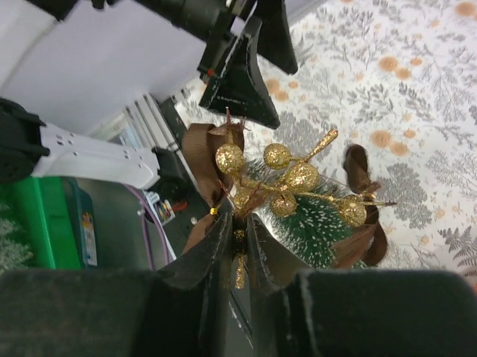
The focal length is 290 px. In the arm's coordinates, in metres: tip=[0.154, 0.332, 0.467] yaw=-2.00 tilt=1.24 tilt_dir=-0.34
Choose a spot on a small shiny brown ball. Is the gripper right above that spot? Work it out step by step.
Small shiny brown ball: pixel (229, 155)
Spot straight below the gripper: (237, 219)
Offset right in the picture ≈ 0.001 m
Offset up in the picture ≈ 0.028 m
Picture right, in the arm's axes = (cos(yaw), sin(yaw)) = (cos(-2.00), sin(-2.00)) = (-0.416, -0.909)
Picture up, in the arm's axes = (-sin(yaw), cos(yaw)) = (0.909, -0.416)
Move = offset right × picture right + offset up × picture up = 0.001 × (-0.416, -0.909) + 0.028 × (0.909, -0.416) = (0.025, -0.013) m
Target = tip + move = (0.154, 0.332) + (0.025, -0.013) = (0.179, 0.319) m
Length of the move = √(0.025² + (-0.013)²) = 0.028 m
Lined up (within 0.02 m)? 0.028 ≥ 0.02, so no
